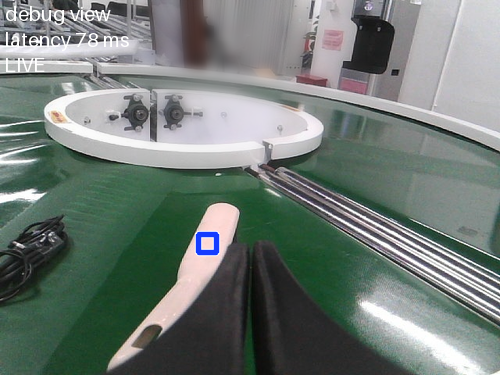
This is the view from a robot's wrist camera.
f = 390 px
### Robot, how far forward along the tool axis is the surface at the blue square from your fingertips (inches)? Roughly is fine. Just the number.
8

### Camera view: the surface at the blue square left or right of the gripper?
left

